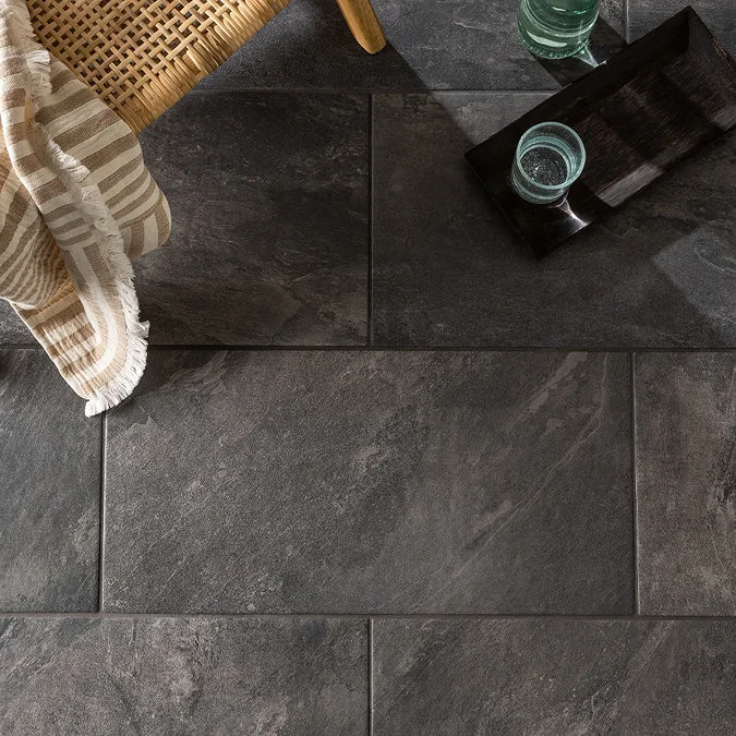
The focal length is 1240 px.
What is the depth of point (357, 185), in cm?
138.4
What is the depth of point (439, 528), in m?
1.36
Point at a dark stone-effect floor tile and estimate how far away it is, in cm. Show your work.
Location: (370, 485)
Edge pixels: (108, 490), (631, 481)
Apparent size = √((631 − 108)² + (490 − 481)²) = 523 px
Real size ≈ 57.6 cm
Depth = focal length × real size ÷ apparent size = 1240 × 57.6 ÷ 523 = 136.6 cm
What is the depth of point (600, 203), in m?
1.35
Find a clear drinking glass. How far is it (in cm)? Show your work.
Location: (546, 163)
Edge pixels: (527, 201), (567, 127)
Apparent size = √((567 − 527)² + (201 − 127)²) = 84 px
Real size ≈ 9.1 cm
Depth = focal length × real size ÷ apparent size = 1240 × 9.1 ÷ 84 = 134.3 cm
